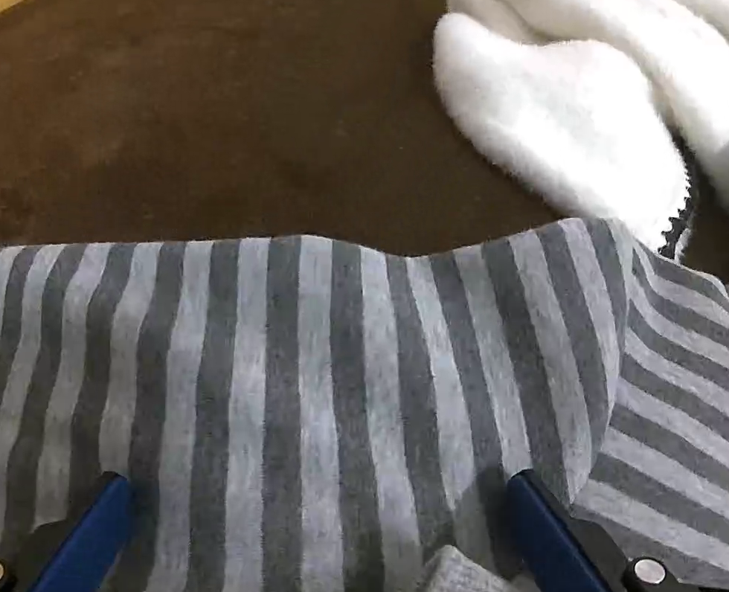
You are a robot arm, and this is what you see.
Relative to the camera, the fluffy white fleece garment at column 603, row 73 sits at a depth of 20.0 centimeters.
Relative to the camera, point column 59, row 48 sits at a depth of 28.9 centimeters.
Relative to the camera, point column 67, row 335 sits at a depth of 11.4 centimeters.
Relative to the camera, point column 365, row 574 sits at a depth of 8.5 centimeters.
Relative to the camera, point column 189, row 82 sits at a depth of 23.2 centimeters.
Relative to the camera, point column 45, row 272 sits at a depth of 12.4 centimeters.
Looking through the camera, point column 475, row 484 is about 10.1 centimeters away.
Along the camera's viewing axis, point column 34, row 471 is 8.8 centimeters out.
